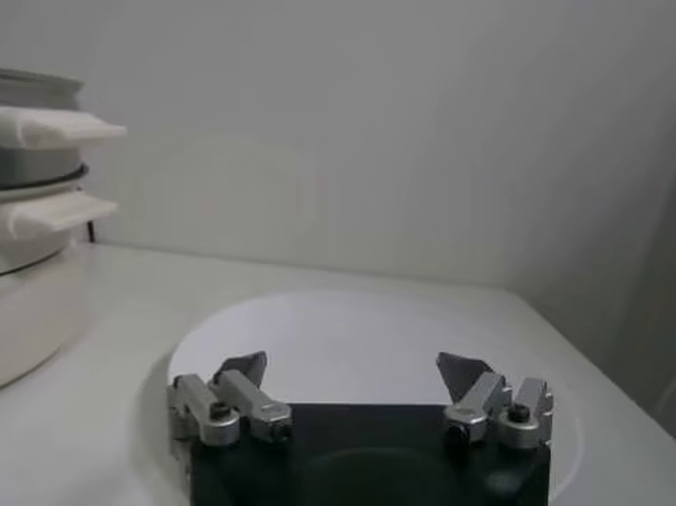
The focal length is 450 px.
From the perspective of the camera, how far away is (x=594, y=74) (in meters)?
0.606

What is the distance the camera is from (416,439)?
14.5 centimetres

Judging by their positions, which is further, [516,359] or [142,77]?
[142,77]

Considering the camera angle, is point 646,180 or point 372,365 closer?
point 372,365

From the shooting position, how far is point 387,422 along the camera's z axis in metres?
0.153

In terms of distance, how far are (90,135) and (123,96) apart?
1.132ft

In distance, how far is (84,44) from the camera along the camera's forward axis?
583 mm

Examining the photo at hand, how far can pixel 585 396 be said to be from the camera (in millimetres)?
428

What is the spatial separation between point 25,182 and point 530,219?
2.025 ft

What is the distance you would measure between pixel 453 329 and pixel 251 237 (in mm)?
328

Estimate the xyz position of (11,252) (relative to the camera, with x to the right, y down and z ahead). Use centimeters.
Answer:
(-22.7, 0.0, 30.8)

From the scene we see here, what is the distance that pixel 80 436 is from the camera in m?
0.294

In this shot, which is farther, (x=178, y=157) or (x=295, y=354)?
(x=178, y=157)

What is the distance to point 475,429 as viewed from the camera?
144 mm

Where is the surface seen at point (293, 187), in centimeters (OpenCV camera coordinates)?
(-6.3, -9.3, 64.3)

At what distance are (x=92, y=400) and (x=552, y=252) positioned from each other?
24.79 inches

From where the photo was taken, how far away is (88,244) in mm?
655
